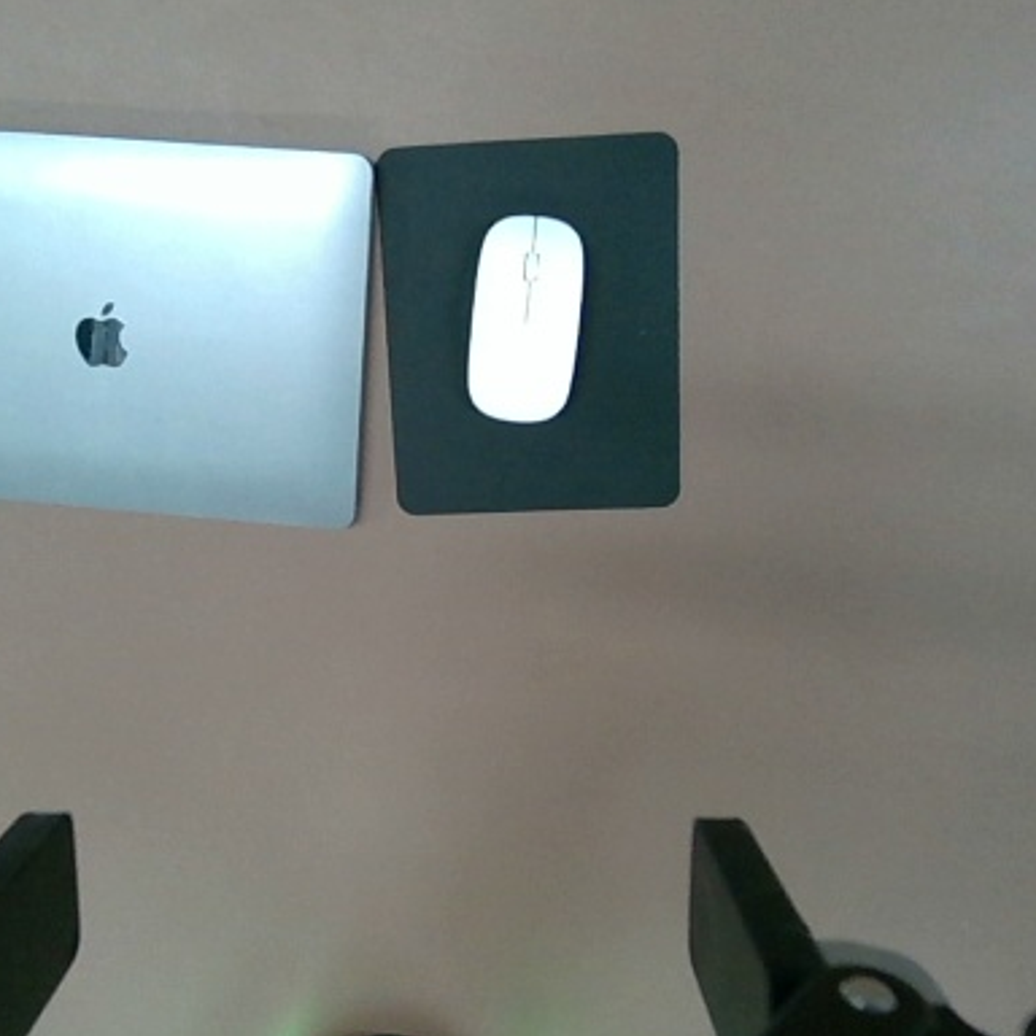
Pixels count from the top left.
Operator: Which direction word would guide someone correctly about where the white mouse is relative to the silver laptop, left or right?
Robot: right
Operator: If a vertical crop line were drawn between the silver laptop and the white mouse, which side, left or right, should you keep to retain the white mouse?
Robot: right
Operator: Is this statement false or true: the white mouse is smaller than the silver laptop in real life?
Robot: true
